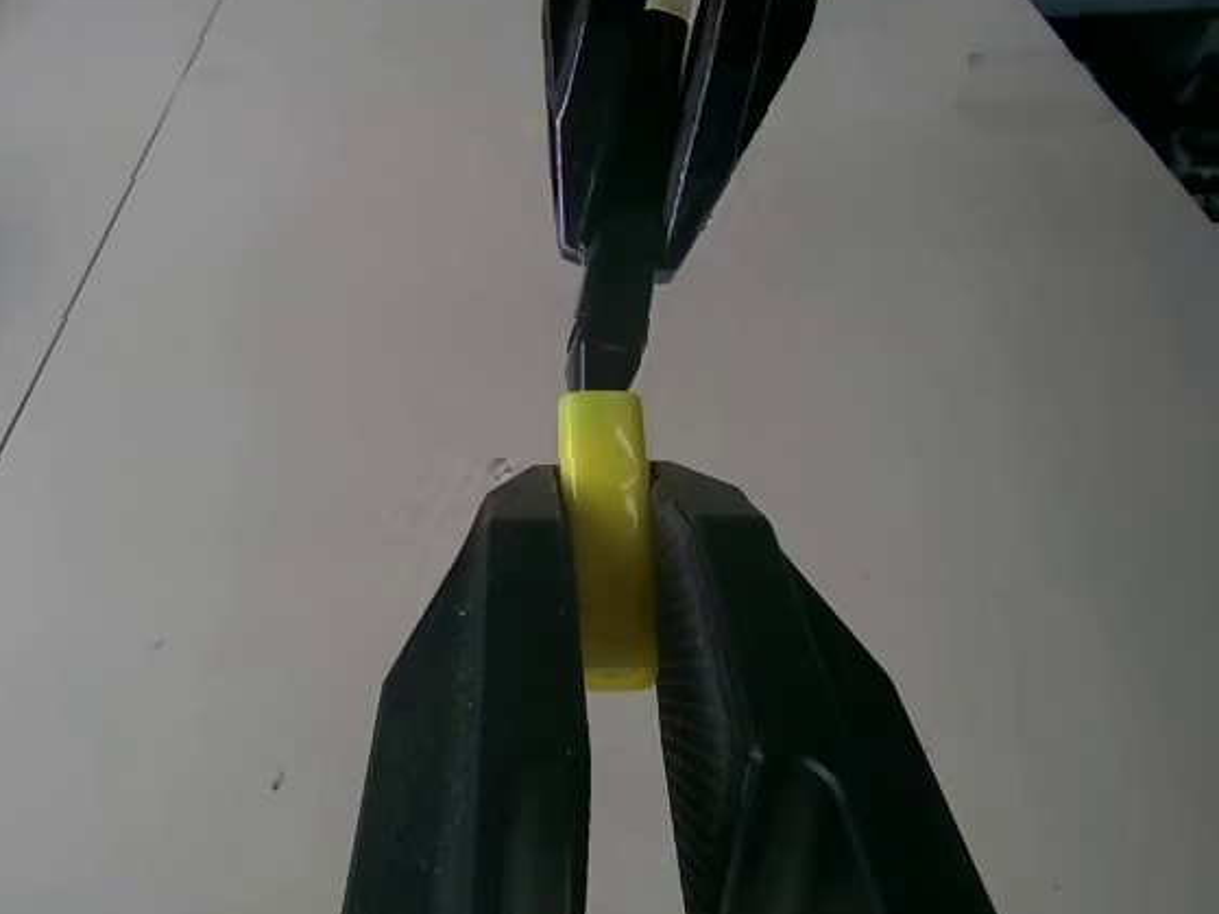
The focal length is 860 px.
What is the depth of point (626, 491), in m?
0.092
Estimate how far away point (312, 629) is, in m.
0.221
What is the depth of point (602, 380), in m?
0.107
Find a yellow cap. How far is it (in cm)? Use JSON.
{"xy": [605, 478], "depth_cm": 9.3}
